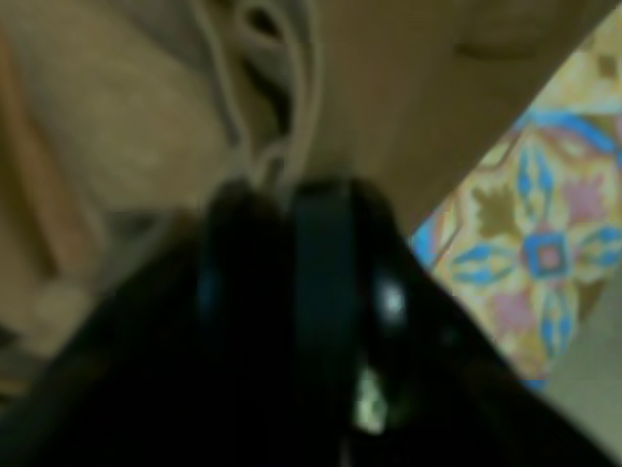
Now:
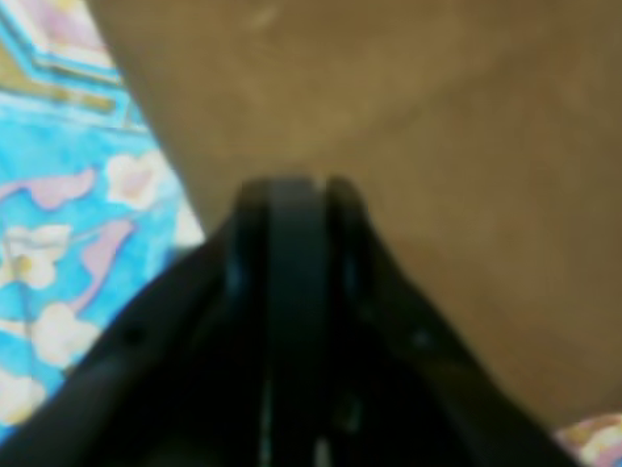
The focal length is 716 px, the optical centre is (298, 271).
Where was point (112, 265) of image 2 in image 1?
out of view
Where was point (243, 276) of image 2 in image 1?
on the gripper
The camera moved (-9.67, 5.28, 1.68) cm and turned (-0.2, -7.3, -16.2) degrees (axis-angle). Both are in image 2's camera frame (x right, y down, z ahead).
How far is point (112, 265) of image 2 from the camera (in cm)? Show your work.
In image 1: out of view, so can't triangulate
Estimated depth ≈ 15.3 cm
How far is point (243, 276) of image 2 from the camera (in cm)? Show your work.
In image 1: it moves with the camera, so can't triangulate
Estimated depth ≈ 9.5 cm
